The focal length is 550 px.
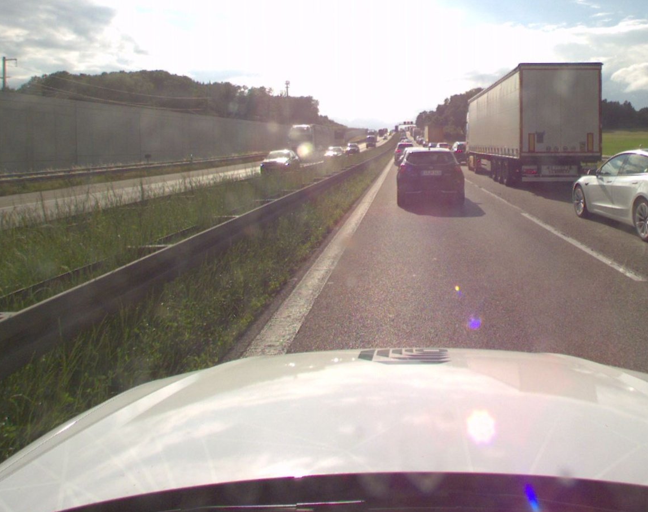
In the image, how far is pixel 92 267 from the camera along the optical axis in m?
4.06

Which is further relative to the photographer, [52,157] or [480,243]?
[52,157]

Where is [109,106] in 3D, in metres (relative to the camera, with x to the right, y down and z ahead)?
(-17.94, -12.55, 47.52)

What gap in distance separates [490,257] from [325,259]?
2230mm

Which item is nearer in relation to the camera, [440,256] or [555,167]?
[440,256]

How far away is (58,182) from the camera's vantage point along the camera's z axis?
104 feet

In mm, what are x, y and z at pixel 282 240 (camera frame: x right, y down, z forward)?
(-520, -227, 7563)

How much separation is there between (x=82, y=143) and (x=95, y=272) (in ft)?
143

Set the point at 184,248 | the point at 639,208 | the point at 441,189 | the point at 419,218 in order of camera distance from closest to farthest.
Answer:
the point at 184,248 → the point at 639,208 → the point at 419,218 → the point at 441,189

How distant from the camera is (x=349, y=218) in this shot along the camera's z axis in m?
11.7

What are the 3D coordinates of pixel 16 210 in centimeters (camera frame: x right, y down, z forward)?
(-328, -54, 645)

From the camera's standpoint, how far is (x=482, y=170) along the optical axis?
26.6 meters

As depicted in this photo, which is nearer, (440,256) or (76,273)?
(76,273)

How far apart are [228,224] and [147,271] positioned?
6.26 ft

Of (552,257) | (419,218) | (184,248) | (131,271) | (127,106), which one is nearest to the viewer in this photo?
(131,271)

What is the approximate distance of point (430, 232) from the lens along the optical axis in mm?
9480

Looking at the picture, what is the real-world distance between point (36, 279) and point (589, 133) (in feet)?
52.1

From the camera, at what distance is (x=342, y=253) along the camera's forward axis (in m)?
7.99

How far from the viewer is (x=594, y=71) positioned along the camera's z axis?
50.1ft

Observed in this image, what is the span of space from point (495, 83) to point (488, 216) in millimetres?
10809

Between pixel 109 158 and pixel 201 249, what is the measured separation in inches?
1820

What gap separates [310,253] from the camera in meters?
8.17

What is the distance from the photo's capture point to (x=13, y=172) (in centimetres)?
3724
